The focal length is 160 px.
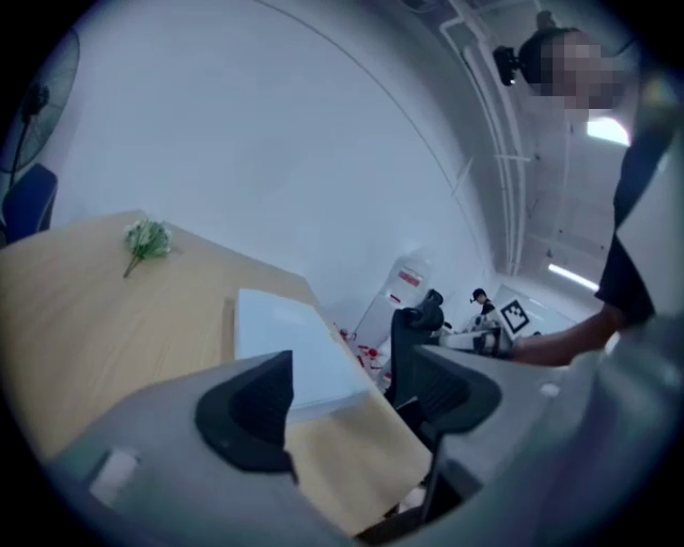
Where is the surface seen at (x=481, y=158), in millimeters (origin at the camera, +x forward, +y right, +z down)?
(1606, 1875, -1600)

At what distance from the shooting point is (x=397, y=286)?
139.7cm

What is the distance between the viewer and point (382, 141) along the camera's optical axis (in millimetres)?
951

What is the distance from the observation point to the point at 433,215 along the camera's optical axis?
1466 millimetres

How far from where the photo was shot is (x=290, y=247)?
94.5cm

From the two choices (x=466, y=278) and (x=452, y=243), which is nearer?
(x=452, y=243)

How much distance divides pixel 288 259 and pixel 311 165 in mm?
581

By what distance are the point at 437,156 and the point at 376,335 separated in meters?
1.777

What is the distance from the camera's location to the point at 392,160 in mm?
1046

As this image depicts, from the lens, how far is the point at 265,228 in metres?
0.832

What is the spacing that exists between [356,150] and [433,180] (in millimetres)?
856

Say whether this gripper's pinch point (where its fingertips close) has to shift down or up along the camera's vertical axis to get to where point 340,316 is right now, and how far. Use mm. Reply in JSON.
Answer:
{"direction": "down", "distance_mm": 334}

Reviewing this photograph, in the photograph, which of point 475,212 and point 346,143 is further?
point 475,212

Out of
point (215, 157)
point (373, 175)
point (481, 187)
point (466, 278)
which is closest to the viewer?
point (215, 157)

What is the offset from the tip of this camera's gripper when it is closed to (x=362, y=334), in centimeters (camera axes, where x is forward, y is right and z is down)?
(129.9, 12.1, 52.8)

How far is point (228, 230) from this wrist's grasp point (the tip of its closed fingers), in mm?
945

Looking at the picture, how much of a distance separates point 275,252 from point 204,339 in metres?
0.686

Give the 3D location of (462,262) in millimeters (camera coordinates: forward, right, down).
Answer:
(2101, 1678, -136)

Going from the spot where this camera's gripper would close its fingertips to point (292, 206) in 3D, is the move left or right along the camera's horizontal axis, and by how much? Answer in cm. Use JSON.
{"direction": "left", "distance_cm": 33.2}

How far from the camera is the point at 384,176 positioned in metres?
1.069

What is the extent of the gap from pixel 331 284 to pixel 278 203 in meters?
0.662

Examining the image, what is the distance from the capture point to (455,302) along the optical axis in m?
2.487

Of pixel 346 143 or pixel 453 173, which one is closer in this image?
pixel 346 143

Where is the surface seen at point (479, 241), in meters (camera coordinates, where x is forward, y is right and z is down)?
(2.242, 2.179, -0.493)

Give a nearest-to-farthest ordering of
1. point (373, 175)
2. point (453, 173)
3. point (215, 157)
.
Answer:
point (215, 157), point (373, 175), point (453, 173)

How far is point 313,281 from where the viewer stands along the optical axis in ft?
3.630

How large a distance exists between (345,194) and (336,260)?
0.448m
